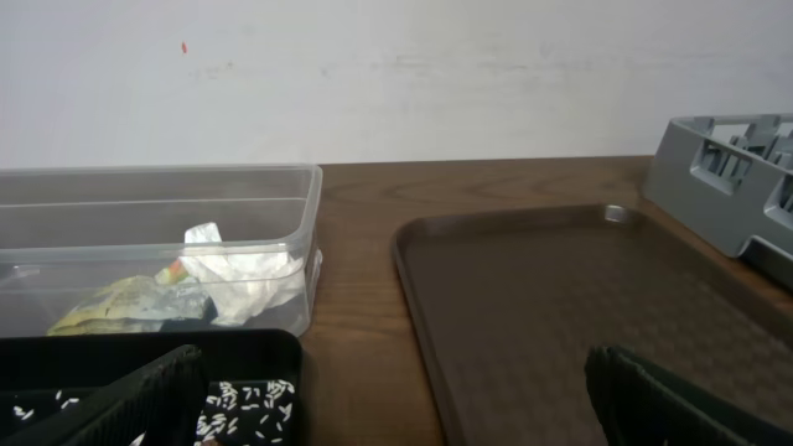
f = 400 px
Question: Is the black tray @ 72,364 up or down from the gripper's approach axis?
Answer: down

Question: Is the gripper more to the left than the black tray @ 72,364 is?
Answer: nope

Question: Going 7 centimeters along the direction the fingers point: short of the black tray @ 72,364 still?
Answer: yep

